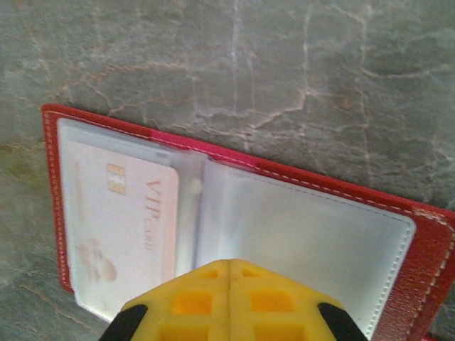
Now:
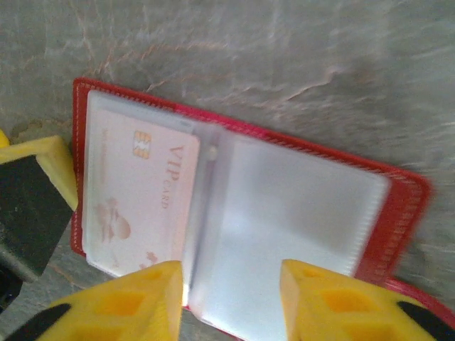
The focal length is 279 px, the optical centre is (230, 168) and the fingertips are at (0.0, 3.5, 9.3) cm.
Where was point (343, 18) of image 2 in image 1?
[313, 31]
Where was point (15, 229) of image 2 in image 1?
out of view
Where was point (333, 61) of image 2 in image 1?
[305, 82]
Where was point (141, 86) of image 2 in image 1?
[102, 111]
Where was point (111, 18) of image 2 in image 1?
[64, 36]
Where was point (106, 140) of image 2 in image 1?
[80, 173]
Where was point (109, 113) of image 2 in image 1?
[78, 143]
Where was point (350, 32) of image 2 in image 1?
[323, 47]
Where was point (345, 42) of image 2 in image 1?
[319, 60]
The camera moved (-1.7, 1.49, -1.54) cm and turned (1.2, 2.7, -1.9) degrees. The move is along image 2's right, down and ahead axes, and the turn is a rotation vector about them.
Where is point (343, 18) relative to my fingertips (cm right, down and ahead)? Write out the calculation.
Same point in image 1: (313, 31)
Lens distortion: small
With the camera's turn undone = (313, 31) rotated by (-1.2, -2.7, 1.9) degrees = (302, 42)
Disparity in x = 302 - 343 = -41 px
Pixels from centre = 302 - 230 = 72 px
Depth = (focal length · move right - pixels from centre · move ahead) / disparity = (279 · (-1.7) - 72 · (-1.54)) / (-41) = (-474.3 - (-110.88)) / (-41) = -363.42 / (-41) = 8.9 cm
Right of the camera = (x - centre x) · depth / focal length = (343 - 230) · 8.9 / 279 = 3.6 cm
Down from the camera = (y - centre y) · depth / focal length = (18 - 168) · 8.9 / 279 = -4.8 cm
From the fingertips = (right, down, depth) - fingertips = (3.6, -4.8, 8.9) - (0.0, 3.5, 9.3) = (3.6, -8.3, -0.4) cm
Between the fingers? no
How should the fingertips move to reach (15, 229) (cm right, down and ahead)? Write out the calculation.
Same point in image 1: out of view, so can't triangulate
Estimated depth ≈ 11.4 cm
Right of the camera ≈ -8.9 cm
Down from the camera ≈ 2.6 cm
From the fingertips = (right, down, depth) - fingertips = (-8.9, 2.6, 11.4) - (0.0, 3.5, 9.3) = (-8.9, -0.9, 2.1) cm
Between the fingers? no
